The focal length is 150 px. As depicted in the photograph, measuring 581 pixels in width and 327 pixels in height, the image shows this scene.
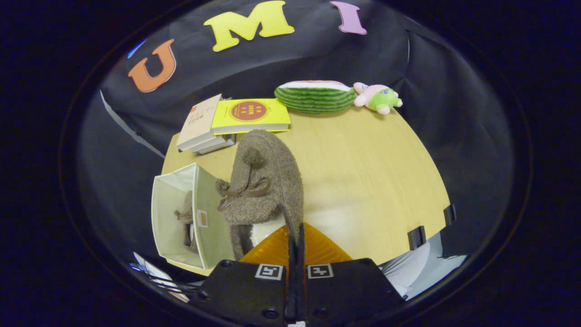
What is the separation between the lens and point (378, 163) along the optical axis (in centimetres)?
39.5

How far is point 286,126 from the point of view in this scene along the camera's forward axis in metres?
0.48

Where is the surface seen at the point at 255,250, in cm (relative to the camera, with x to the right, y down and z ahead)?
(-3.1, 7.7, 9.3)

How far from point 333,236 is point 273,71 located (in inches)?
29.95

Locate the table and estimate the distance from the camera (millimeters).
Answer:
(363, 181), 372 millimeters

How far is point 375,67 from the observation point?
547 mm

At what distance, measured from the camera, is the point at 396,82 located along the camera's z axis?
63.6 centimetres

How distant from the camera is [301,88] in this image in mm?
429

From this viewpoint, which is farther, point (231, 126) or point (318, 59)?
point (318, 59)

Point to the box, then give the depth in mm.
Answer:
(181, 218), 325 mm

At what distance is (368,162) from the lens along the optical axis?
40.1 centimetres

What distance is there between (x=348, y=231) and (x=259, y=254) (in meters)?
0.29

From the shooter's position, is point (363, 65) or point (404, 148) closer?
point (404, 148)

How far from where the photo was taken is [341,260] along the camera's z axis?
0.246 ft

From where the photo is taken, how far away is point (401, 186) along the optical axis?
0.34 meters

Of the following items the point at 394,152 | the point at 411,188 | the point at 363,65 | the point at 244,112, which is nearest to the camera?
the point at 411,188

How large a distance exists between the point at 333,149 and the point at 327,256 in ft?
1.30

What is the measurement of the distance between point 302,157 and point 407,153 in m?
0.37

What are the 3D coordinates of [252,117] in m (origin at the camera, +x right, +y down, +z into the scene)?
(-0.143, -0.185, 0.460)
